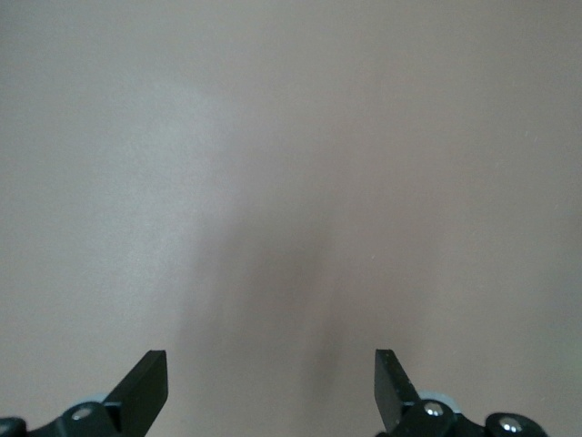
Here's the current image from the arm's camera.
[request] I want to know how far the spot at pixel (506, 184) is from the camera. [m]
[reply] The spot at pixel (506, 184) sits about 0.437 meters away.
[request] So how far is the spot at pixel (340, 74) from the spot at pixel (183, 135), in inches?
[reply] Close to 7.2 inches.
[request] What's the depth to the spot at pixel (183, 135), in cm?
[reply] It's roughly 34.8 centimeters from the lens.
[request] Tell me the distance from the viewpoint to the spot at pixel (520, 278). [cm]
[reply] 44.0 centimeters.
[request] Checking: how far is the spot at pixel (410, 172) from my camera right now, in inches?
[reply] The camera is 16.0 inches from the spot at pixel (410, 172).
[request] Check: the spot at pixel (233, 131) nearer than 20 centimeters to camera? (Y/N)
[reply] N
